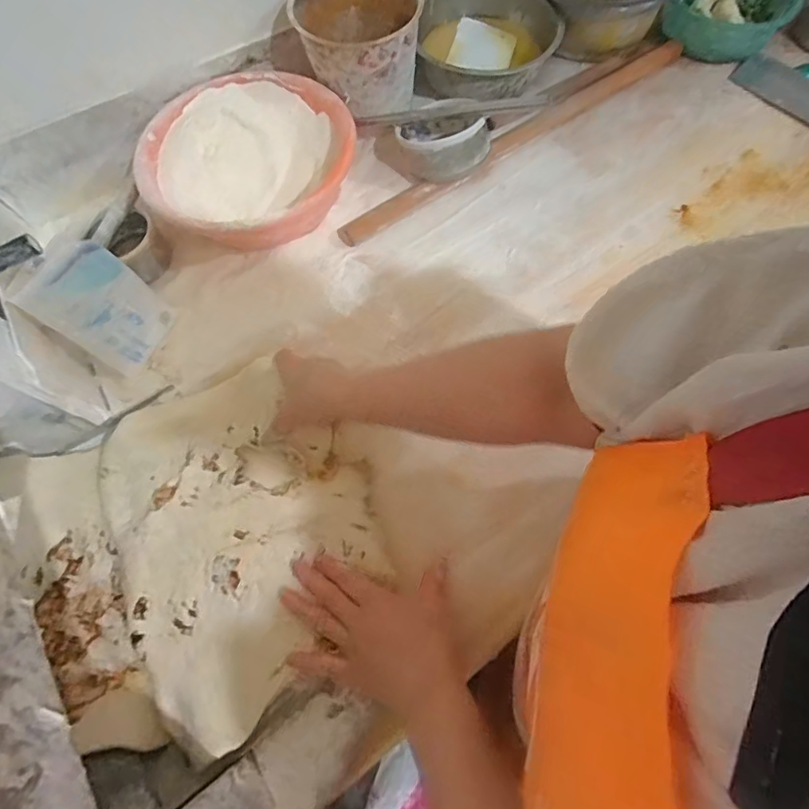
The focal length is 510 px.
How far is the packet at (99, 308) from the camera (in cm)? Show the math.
Edge pixels: (40, 259), (163, 342)
True size ≈ 17.2 cm
Apparent size = √((163 - 40)² + (342 - 259)²) = 148 px
Distance from the camera = focal length · true size / apparent size = 510 · 17.2 / 148 = 59.3 cm
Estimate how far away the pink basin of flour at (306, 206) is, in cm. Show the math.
Edge pixels: (132, 159), (354, 159)
True size ≈ 29.9 cm
Apparent size = 354 - 132 = 222 px
Distance from the camera = focal length · true size / apparent size = 510 · 29.9 / 222 = 68.7 cm
